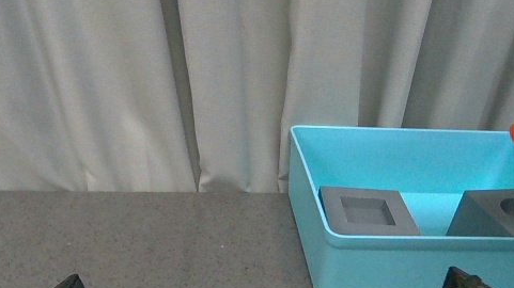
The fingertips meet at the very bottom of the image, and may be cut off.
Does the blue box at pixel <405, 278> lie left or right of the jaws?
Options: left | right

right

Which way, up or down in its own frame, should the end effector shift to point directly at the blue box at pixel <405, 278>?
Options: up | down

down

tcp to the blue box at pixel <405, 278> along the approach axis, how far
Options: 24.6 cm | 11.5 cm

24.6 cm

